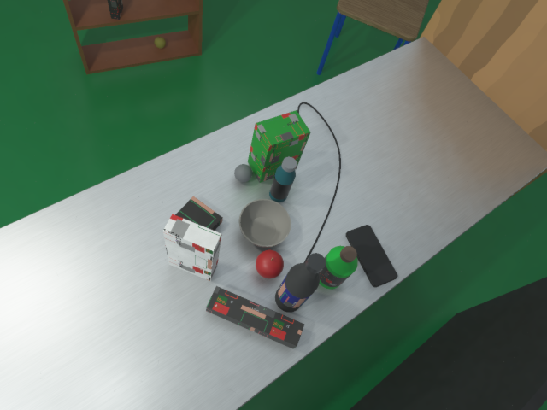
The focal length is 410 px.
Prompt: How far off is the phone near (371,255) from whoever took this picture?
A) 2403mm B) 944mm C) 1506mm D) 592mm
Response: B) 944mm

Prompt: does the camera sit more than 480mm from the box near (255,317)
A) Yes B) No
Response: A) Yes

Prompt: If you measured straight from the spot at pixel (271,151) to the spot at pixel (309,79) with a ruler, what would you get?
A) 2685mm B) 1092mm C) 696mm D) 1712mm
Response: D) 1712mm

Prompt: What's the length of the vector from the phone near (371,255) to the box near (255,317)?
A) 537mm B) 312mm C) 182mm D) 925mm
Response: B) 312mm

